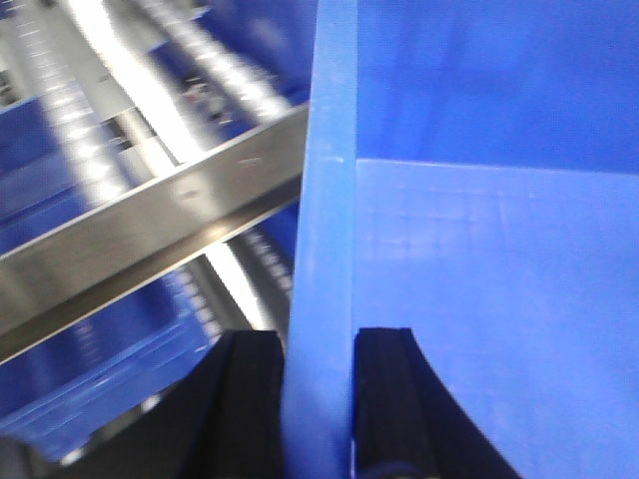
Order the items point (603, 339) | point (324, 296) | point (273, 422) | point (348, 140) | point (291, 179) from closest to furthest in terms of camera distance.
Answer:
point (273, 422) < point (324, 296) < point (348, 140) < point (603, 339) < point (291, 179)

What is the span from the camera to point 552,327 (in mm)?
287

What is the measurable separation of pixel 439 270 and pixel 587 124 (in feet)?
0.415

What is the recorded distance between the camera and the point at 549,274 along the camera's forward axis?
0.995 feet

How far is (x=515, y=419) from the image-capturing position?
0.865ft

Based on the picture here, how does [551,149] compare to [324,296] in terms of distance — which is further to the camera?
[551,149]

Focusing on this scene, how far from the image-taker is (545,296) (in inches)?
11.67

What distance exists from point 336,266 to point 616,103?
9.33 inches

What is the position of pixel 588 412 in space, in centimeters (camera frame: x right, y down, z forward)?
(14.9, 10.2, 26.5)

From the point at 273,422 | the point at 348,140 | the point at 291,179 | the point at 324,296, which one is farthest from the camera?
the point at 291,179

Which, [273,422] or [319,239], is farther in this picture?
[319,239]

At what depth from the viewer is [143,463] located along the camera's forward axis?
0.221 ft

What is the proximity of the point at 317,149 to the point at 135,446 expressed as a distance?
0.390 feet

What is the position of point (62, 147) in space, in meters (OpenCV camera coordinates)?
(-0.240, -0.071, 0.487)

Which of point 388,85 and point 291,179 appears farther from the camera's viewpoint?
point 291,179

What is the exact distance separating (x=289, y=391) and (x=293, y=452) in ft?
0.040

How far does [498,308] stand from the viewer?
0.961ft

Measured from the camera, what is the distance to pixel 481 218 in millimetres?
322

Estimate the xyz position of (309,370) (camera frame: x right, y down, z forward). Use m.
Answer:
(0.000, 0.033, 0.109)

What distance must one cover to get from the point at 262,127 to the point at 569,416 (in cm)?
29.5

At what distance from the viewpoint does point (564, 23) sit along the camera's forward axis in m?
0.255

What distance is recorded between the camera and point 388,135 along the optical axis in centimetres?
33.0

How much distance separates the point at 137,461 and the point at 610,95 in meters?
0.308
